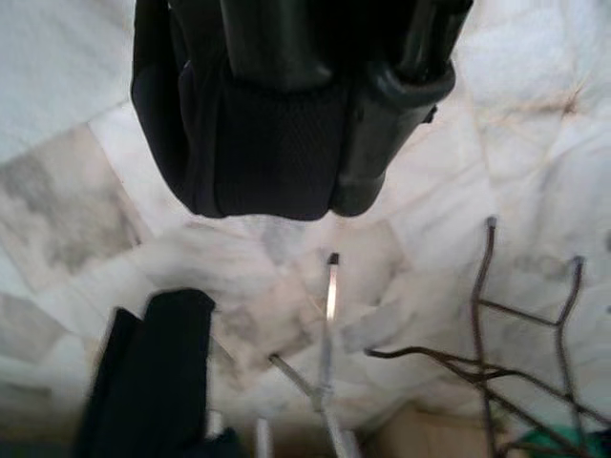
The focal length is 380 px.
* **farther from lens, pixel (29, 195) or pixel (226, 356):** Pixel (226, 356).
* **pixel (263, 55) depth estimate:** 2.8 inches.
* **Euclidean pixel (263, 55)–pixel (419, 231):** 40.6 inches.
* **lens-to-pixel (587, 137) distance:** 37.7 inches.
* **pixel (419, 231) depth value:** 41.3 inches.
